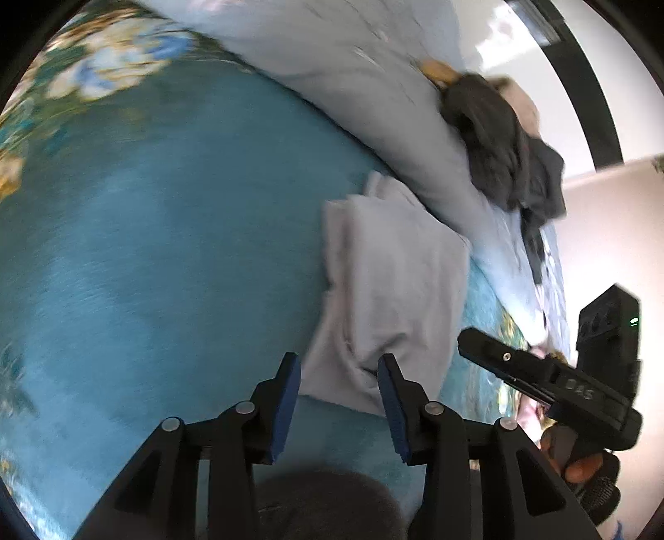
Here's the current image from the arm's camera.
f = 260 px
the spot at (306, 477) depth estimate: 181 mm.
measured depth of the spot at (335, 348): 209 mm.
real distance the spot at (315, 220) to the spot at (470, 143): 374 mm.
